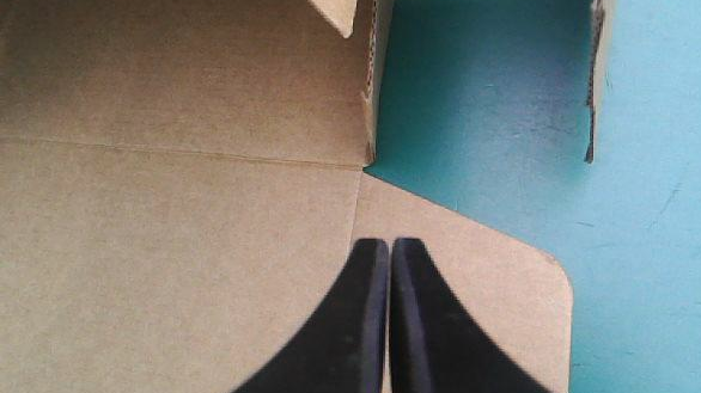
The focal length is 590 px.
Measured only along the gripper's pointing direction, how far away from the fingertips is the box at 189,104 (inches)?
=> 7.7 in
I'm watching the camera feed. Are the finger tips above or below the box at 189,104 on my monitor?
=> Below
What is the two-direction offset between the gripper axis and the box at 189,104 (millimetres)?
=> Left by 104 mm and down by 28 mm
